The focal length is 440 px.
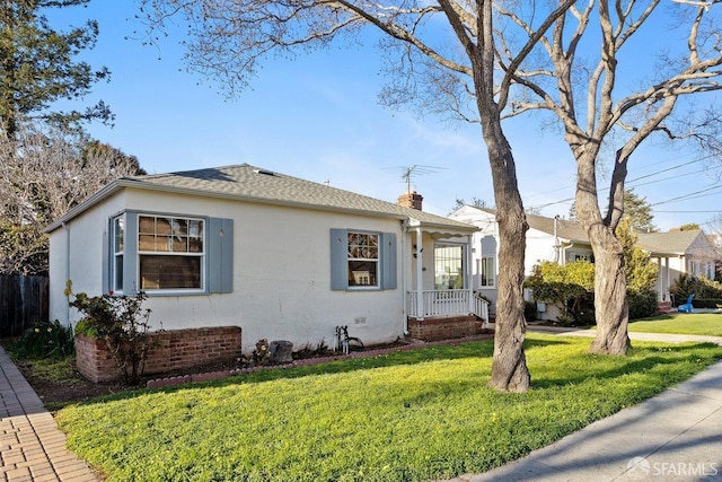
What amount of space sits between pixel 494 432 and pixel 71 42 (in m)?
20.6

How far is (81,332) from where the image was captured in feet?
24.6

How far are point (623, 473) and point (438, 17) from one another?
850 centimetres

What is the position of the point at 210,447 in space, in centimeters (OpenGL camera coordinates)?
(-136, -187, -403)

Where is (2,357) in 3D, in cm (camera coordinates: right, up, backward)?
(-744, -241, -924)

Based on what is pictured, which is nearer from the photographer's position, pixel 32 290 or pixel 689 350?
pixel 689 350

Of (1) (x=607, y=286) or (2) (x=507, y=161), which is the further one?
(1) (x=607, y=286)

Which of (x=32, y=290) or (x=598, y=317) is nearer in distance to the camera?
(x=598, y=317)

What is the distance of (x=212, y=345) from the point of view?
7.90 metres

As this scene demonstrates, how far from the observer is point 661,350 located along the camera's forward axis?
942 cm

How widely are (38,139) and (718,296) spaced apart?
111 ft

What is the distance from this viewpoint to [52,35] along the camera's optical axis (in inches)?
666

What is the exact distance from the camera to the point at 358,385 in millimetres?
6312

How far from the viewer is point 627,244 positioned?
1656cm

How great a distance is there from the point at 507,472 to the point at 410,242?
8384 millimetres

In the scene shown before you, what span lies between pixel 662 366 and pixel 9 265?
19.4 m

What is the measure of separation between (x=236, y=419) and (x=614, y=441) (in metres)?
3.82

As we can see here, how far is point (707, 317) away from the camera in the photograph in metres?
17.2

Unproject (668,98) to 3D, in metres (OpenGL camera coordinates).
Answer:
(6.68, 3.09, -9.66)

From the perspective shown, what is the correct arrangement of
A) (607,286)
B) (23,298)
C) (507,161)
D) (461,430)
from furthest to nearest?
(23,298) > (607,286) > (507,161) > (461,430)

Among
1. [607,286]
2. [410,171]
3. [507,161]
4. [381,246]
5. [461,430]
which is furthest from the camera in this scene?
[410,171]

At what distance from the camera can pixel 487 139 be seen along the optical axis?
6.35 metres

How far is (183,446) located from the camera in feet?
13.3
